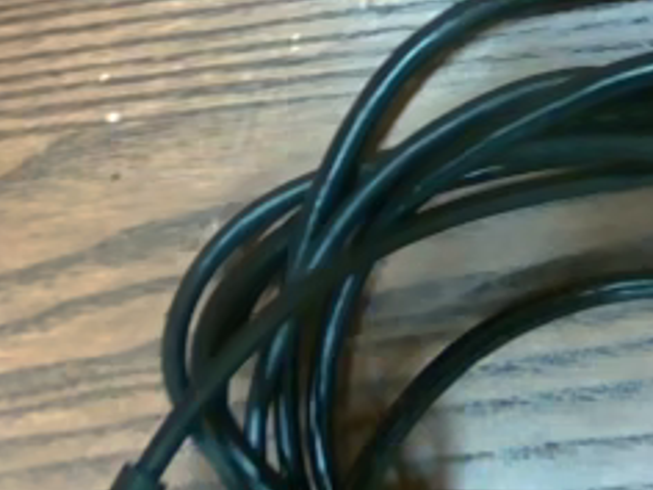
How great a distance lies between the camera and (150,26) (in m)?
0.16

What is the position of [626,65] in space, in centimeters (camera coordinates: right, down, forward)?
(4.1, -2.5, 12.9)

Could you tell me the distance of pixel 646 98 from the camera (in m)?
0.13

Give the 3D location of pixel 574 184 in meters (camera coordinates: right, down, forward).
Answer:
(0.037, -0.009, 0.139)

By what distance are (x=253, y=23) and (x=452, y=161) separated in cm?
4.4

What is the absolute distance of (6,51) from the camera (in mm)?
166

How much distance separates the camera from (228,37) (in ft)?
0.51

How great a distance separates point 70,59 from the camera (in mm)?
164

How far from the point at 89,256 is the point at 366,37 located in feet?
0.21

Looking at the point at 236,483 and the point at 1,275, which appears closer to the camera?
the point at 236,483

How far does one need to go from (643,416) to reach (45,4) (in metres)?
0.13

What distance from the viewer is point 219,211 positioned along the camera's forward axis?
0.16 meters

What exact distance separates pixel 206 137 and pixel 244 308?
32 mm

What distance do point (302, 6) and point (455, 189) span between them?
0.04m

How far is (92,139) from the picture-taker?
165 millimetres

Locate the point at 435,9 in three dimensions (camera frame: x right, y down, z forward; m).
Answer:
(0.017, -0.037, 0.146)

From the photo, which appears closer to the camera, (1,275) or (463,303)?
(463,303)

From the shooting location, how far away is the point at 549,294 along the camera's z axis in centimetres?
14.6

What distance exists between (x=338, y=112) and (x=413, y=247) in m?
0.03

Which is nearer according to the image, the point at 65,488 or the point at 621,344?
the point at 621,344

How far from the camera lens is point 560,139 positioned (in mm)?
130
